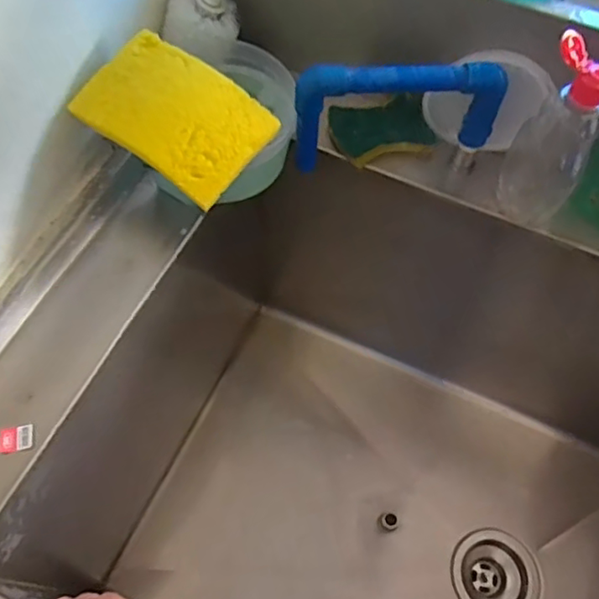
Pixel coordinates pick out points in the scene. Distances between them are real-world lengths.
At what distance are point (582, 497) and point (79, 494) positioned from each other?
2.248ft

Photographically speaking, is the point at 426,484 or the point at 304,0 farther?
the point at 426,484

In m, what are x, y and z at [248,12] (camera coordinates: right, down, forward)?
(-0.051, -0.286, 0.581)

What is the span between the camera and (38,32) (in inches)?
17.33

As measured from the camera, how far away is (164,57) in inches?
18.90

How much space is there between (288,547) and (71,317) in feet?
1.566

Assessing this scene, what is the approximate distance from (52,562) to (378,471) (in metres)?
0.436

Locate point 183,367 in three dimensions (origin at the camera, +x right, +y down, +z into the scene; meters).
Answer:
(-0.165, 0.097, 0.826)

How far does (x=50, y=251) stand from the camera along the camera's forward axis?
1.638 feet

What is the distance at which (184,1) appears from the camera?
552mm

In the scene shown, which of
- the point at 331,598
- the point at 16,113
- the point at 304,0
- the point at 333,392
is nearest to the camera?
the point at 16,113

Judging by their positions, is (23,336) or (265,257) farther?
(265,257)

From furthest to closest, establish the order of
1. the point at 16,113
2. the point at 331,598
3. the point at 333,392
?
the point at 333,392, the point at 331,598, the point at 16,113

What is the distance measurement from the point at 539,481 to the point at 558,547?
0.301 feet

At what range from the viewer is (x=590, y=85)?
43.3cm

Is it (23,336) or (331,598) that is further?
(331,598)

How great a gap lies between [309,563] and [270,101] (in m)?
0.598

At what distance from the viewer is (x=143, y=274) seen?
21.29 inches

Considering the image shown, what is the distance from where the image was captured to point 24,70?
17.35 inches

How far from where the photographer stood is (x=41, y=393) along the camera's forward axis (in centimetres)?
45.6

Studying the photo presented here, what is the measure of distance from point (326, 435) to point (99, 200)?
1.599ft

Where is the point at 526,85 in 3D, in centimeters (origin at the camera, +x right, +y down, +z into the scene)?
(19.9, -18.8, 51.2)

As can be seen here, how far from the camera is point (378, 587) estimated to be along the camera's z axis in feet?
2.583
